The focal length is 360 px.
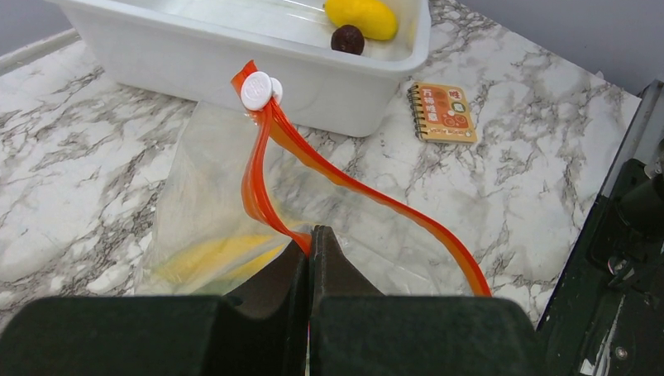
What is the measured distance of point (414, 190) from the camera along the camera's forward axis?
447 mm

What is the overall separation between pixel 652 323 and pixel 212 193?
1.662 ft

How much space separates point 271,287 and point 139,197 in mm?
378

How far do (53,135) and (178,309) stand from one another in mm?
519

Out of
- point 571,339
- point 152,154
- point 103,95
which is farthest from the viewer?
point 103,95

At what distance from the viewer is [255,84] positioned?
0.143m

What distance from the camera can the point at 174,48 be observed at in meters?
0.381

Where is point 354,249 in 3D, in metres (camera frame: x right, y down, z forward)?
(0.025, 0.068, 0.398)

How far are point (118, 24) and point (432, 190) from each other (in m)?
0.396

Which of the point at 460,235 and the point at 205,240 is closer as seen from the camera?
the point at 205,240

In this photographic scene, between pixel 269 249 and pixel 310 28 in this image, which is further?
pixel 310 28

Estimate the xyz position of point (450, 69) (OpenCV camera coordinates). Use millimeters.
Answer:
(189, -189, 572)

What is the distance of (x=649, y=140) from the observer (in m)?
0.536

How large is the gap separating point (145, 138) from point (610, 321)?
57.6 centimetres

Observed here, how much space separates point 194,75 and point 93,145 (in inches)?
5.98

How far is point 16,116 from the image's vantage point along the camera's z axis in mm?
440

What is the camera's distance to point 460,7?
2.193 feet

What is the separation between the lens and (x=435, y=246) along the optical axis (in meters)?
0.411

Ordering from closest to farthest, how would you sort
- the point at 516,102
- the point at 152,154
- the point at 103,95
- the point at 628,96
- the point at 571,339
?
1. the point at 571,339
2. the point at 152,154
3. the point at 103,95
4. the point at 516,102
5. the point at 628,96

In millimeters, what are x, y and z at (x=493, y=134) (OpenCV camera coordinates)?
(230, -77, 510)

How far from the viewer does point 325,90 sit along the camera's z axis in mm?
392

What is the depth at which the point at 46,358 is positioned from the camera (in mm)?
31

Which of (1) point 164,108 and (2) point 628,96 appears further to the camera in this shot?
(2) point 628,96
